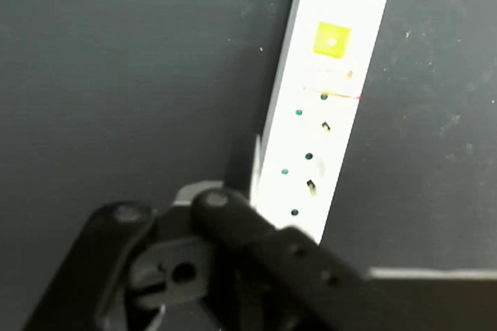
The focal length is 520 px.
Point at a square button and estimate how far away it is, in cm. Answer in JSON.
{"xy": [332, 41], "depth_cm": 31.0}
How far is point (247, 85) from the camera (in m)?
0.350
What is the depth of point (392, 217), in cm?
39.8
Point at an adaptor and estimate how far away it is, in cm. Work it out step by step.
Position in the image: (322, 143)
Endpoints: (287, 26), (373, 49)
Size in pixels = √((373 - 287)² + (49 - 26)²) = 89 px
Actual size ≈ 5.4 cm
Depth = focal length · actual size / size in pixels = 520 · 5.4 / 89 = 31.6 cm
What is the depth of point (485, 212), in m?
0.408
